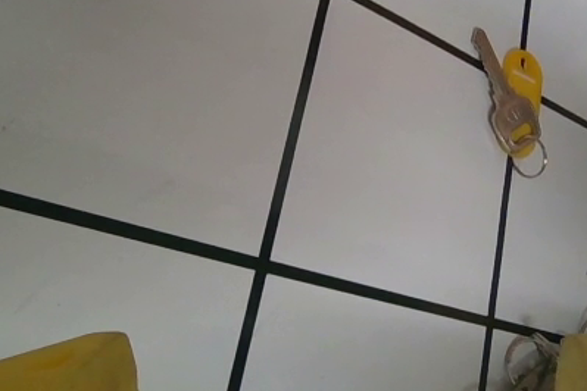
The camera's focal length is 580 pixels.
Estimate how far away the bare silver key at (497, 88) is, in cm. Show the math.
Real span ≈ 5.1 cm
Edges: (472, 36), (526, 145)
Span in pixels = √((526 − 472)² + (145 − 36)²) = 122 px
Distance from the camera = focal length × real span / span in pixels = 580 × 5.1 / 122 = 24.2 cm
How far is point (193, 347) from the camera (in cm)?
16.2
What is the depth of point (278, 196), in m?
0.183
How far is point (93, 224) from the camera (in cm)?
15.2
